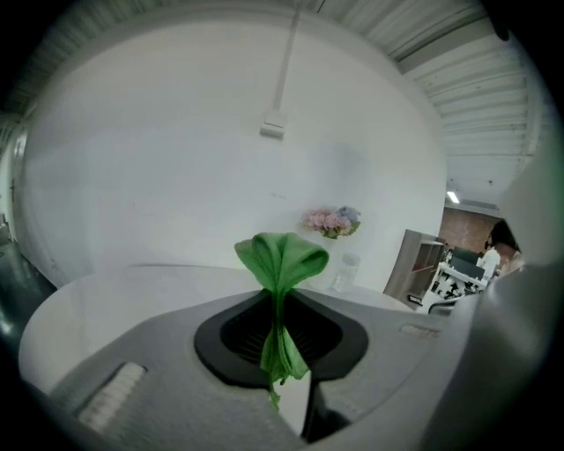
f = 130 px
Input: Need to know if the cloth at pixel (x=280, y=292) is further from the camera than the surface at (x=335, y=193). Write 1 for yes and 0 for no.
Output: 0
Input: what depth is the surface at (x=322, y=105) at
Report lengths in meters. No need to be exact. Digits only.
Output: 0.45
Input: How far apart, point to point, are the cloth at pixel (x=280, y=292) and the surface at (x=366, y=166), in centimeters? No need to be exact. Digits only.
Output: 72
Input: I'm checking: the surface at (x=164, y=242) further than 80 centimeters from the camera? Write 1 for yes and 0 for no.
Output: 0
